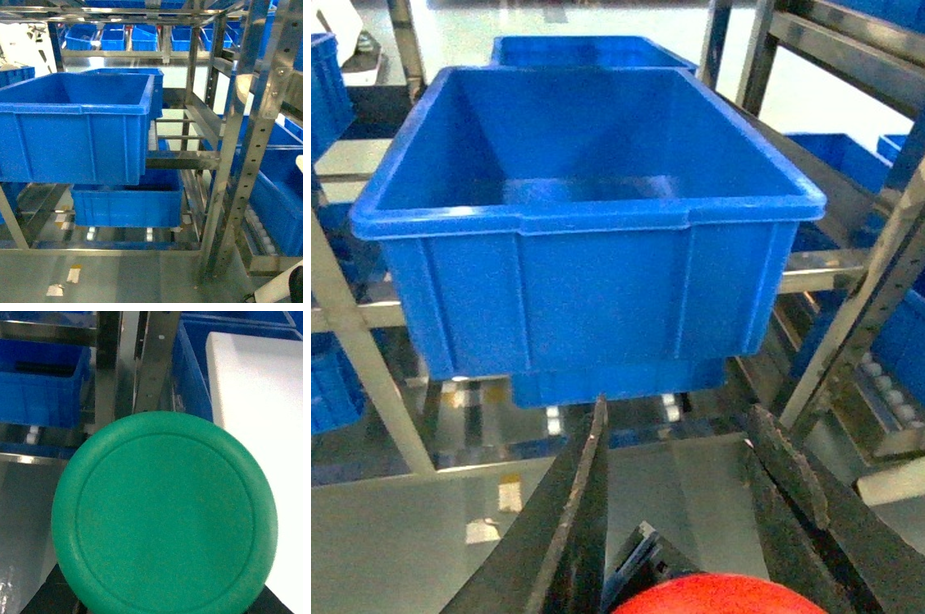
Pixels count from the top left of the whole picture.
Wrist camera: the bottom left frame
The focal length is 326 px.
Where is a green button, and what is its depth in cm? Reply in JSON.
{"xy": [164, 523], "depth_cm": 6.5}
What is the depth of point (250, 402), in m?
0.363
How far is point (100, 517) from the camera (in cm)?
6.5
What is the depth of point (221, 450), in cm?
6.5
